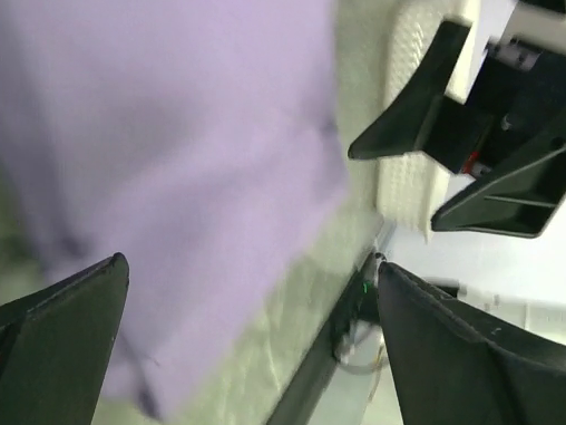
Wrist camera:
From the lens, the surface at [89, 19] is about 15.9 cm away.
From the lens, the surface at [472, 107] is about 32.3 cm away.
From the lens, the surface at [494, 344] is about 8.0 cm away.
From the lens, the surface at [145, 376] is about 19.9 cm away.
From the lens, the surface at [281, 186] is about 30.0 cm away.
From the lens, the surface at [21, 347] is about 8.4 cm away.
